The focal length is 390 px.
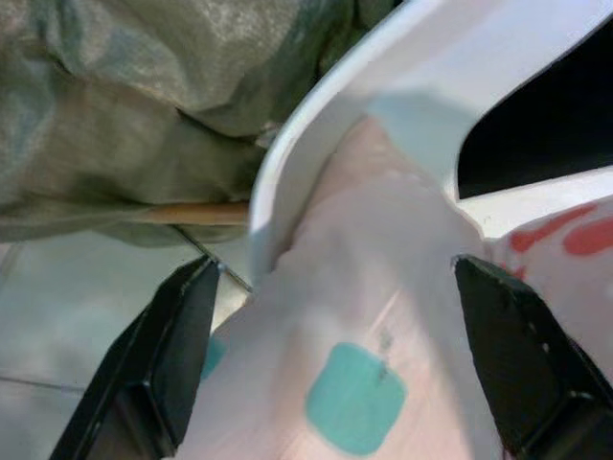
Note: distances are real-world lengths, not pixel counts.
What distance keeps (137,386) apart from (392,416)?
155 mm

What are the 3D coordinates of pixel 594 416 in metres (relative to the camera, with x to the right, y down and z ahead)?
(0.050, 0.032, 0.068)

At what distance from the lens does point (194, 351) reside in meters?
0.090

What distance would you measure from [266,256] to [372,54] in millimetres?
154

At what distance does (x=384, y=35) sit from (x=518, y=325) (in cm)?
20.6

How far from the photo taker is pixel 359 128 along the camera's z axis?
13.59 inches

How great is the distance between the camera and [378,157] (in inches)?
13.45

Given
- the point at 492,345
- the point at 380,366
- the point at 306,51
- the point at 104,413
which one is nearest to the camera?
the point at 104,413

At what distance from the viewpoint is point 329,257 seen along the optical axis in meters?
0.274

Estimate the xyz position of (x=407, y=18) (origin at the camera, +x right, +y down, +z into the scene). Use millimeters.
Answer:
(58, -125, 231)

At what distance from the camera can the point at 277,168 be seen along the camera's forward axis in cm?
27.7

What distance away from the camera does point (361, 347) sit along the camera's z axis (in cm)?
20.7

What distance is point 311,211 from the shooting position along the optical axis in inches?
12.65

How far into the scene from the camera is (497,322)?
0.298ft

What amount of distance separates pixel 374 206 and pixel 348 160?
0.053 m

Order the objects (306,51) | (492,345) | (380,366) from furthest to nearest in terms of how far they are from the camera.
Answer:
1. (306,51)
2. (380,366)
3. (492,345)

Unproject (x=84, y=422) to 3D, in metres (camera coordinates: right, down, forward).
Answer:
(-0.036, 0.031, 0.062)

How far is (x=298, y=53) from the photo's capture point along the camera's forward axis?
0.299 metres

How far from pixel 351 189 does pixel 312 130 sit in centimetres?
6.5

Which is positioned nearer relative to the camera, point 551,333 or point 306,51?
point 551,333

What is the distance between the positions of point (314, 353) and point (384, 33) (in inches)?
7.49

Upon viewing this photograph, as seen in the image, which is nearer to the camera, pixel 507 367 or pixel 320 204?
pixel 507 367

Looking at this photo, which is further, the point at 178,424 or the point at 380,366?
the point at 380,366
